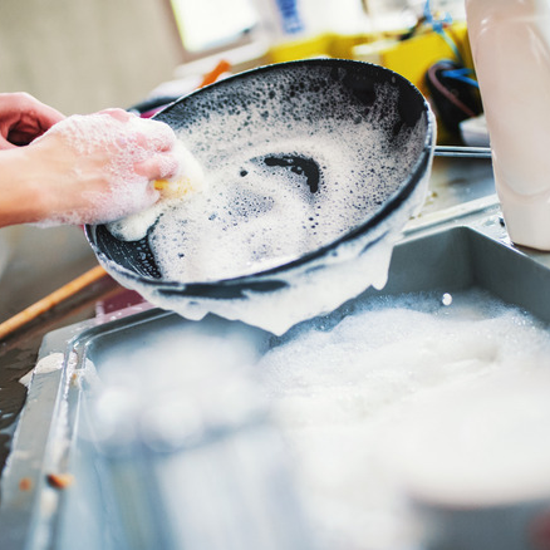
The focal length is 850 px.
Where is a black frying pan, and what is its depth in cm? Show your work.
Location: (286, 117)
Edges: (101, 263), (415, 87)
Size in pixels = sqrt((415 - 101)**2 + (263 - 87)**2) = 360 px
Physical size ~ 27.0 cm
Distance from the camera = focal length * physical size / size in pixels = 850 * 27.0 / 360 = 63.8 cm
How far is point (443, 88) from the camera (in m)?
0.954
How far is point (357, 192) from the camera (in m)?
0.615
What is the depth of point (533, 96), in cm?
57.4
